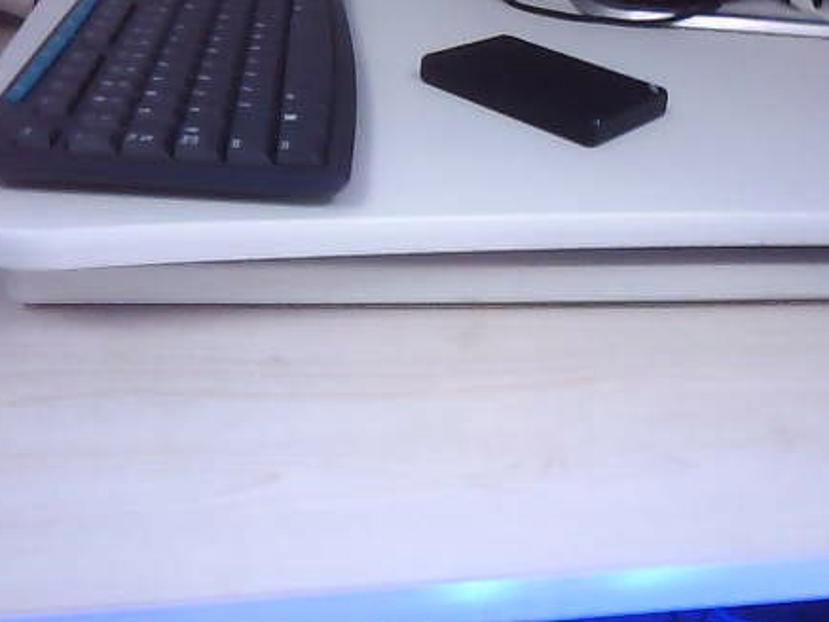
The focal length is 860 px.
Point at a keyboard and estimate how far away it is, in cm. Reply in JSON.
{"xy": [183, 80], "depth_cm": 37.9}
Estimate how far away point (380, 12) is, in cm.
57.1
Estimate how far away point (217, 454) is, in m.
0.32
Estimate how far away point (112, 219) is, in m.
0.33
